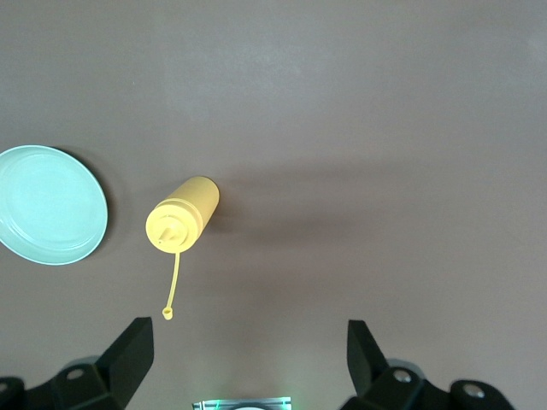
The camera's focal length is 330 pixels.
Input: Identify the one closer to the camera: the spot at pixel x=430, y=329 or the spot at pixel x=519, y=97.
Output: the spot at pixel x=519, y=97
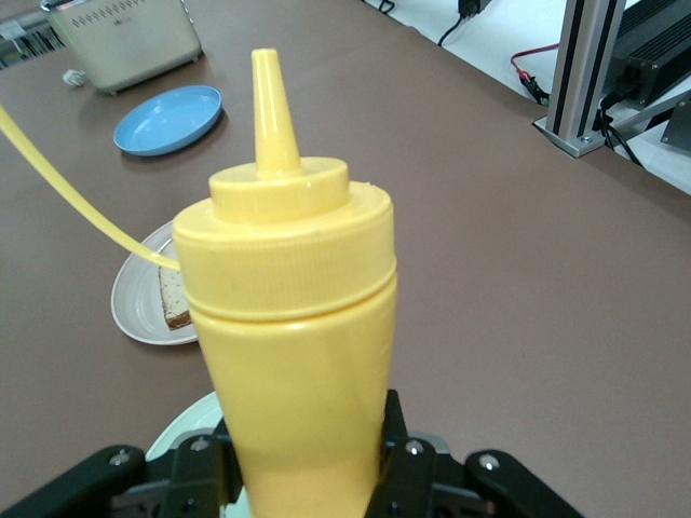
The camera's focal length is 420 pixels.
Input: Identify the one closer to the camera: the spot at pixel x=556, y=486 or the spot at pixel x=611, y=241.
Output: the spot at pixel x=556, y=486
